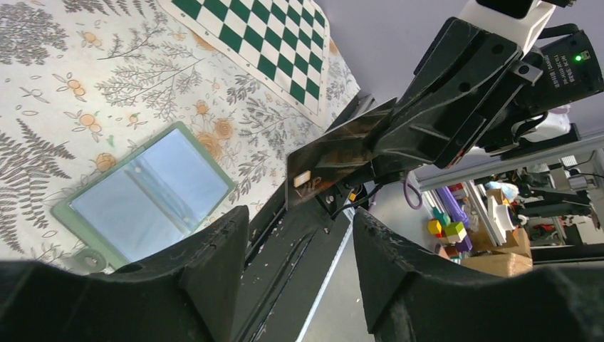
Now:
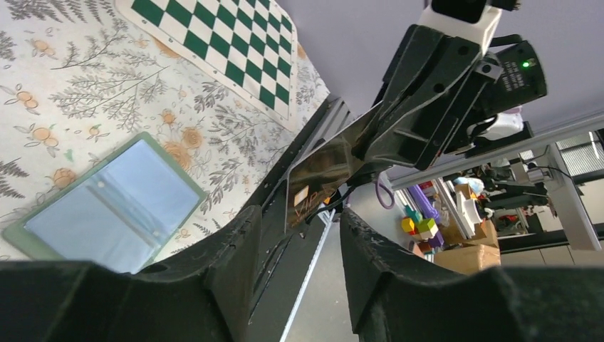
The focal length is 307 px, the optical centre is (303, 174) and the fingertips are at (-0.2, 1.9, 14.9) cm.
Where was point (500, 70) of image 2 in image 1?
[543, 69]
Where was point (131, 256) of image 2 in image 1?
[163, 240]
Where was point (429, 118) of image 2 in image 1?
[453, 116]
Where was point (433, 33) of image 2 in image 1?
[469, 29]
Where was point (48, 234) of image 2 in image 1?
[90, 213]
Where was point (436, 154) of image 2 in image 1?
[458, 153]
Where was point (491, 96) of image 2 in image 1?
[535, 93]
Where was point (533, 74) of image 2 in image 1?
[587, 68]
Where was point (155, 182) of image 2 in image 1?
[187, 170]
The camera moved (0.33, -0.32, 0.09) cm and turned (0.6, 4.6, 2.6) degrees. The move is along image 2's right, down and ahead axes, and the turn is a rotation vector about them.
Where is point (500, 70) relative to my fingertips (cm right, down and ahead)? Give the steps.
Match in image 1: (543, 69)
Lens distortion: small
With the camera's turn undone = (543, 69) rotated by (-0.6, -4.6, -2.6) degrees = (500, 69)
Shift in y = 69 - 70 = -1 px, too small to triangulate
Depth ~ 22.5 cm
Right of the camera ~ 14.6 cm
Down from the camera ~ -7.7 cm
From the fingertips = (right, down, depth) - fingertips = (14.6, -7.7, 22.5) - (-0.2, 1.9, 14.9) = (14.8, -9.6, 7.6) cm
Between the fingers? no
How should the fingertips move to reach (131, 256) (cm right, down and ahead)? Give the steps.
Match in image 1: (163, 240)
Lens distortion: small
With the camera's turn undone = (163, 240) rotated by (-0.6, -4.6, -2.6) degrees = (135, 253)
Shift in x = 135 - 131 = 4 px, too small to triangulate
Depth ~ 29.0 cm
Right of the camera ~ -16.4 cm
Down from the camera ~ 7.9 cm
From the fingertips = (right, down, depth) - fingertips = (-16.4, 7.9, 29.0) - (-0.2, 1.9, 14.9) = (-16.2, 6.0, 14.1) cm
Between the fingers? no
